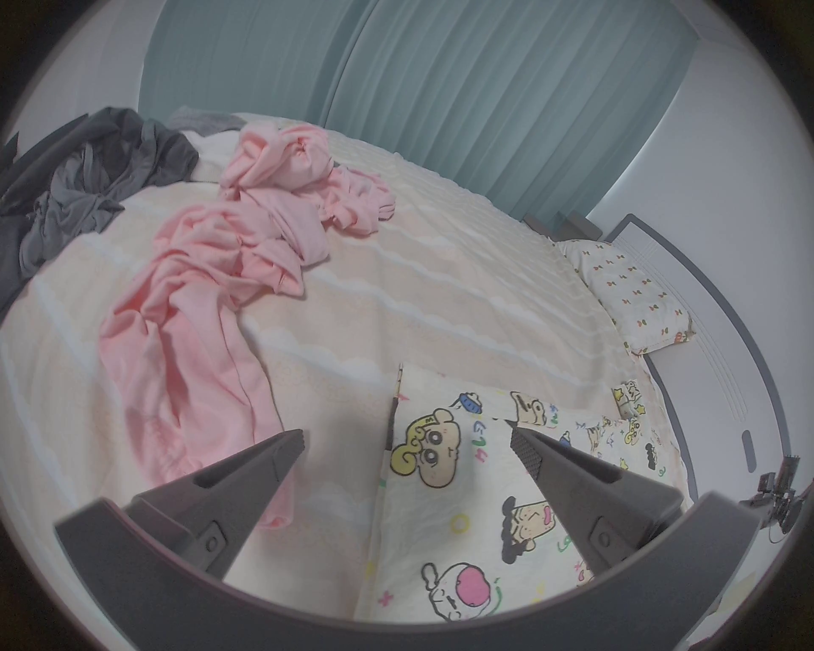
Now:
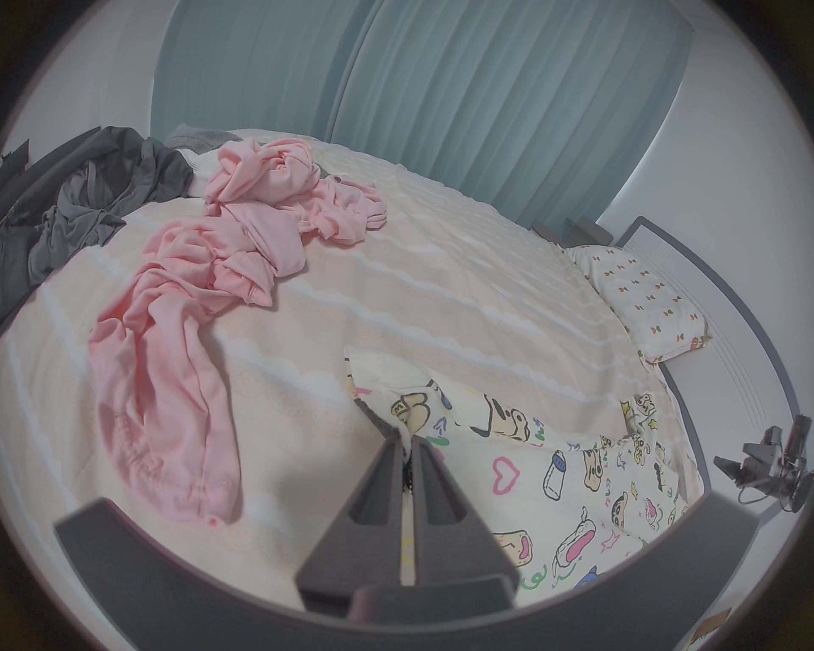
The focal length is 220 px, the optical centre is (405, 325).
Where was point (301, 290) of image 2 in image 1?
[325, 279]
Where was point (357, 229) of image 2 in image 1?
[372, 219]
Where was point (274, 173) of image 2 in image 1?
[296, 160]
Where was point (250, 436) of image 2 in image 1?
[298, 425]
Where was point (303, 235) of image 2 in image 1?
[323, 224]
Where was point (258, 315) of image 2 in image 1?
[288, 304]
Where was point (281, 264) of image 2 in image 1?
[308, 252]
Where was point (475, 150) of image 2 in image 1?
[471, 142]
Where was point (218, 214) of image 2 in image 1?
[237, 199]
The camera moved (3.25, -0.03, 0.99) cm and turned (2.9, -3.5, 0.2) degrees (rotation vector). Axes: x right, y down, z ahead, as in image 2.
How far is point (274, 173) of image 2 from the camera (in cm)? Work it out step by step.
In image 1: (296, 160)
Lens distortion: too large to triangulate
Depth by eye ~ 16.3 cm
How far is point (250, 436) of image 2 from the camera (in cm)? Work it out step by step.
In image 1: (298, 425)
Lens distortion: too large to triangulate
Depth by eye ~ 9.5 cm
